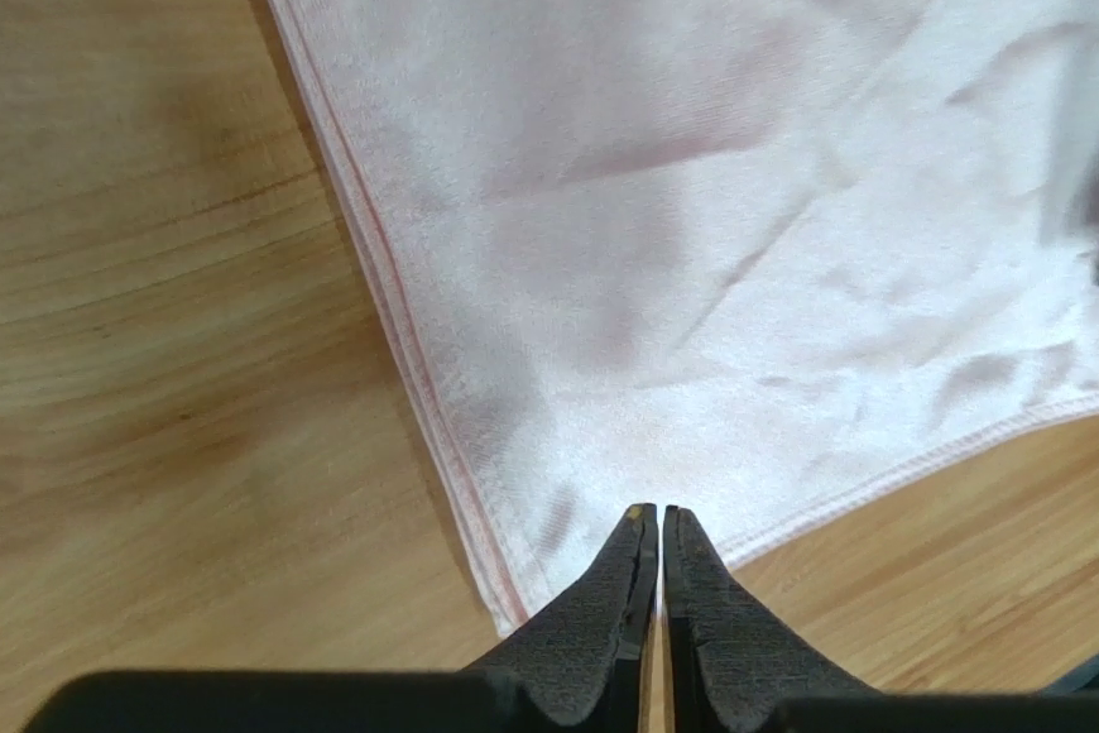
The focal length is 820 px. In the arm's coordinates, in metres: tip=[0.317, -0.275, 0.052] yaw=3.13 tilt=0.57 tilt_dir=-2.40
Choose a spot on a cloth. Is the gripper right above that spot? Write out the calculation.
Cloth: pixel (738, 188)
Spot straight below the gripper: (581, 425)
Error right in the image ≈ 0.036 m
Error up in the image ≈ 0.048 m
Image right, in the arm's axes = (cos(yaw), sin(yaw)) = (cos(3.13), sin(3.13)) = (-1.000, 0.012)
Image up, in the arm's axes = (-sin(yaw), cos(yaw)) = (-0.012, -1.000)
Move = error right × image right + error up × image up = 0.036 × (-1.000, 0.012) + 0.048 × (-0.012, -1.000) = (-0.037, -0.048) m
New position = tip + move = (0.317, -0.275) + (-0.037, -0.048) = (0.280, -0.323) m
Length of the move = √((-0.037)² + (-0.048)²) = 0.061 m
Lined up (within 0.02 m)? 0.061 ≥ 0.02, so no
